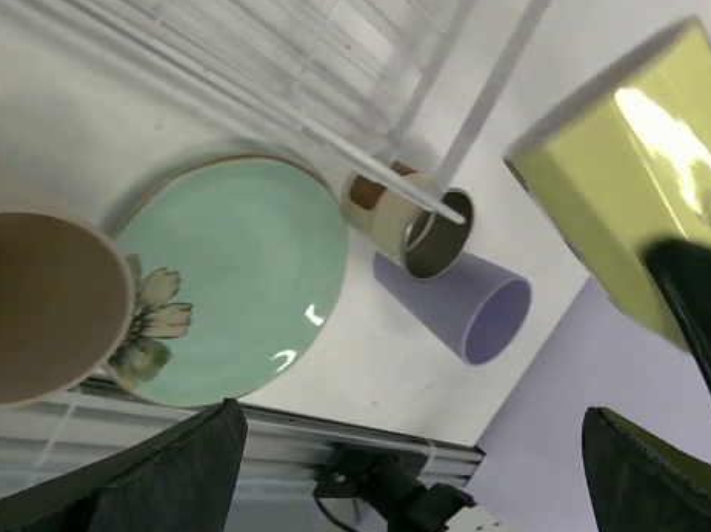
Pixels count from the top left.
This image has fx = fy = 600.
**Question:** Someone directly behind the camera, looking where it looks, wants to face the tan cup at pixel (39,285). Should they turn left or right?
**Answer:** left

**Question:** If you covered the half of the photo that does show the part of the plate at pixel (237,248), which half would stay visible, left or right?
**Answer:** right

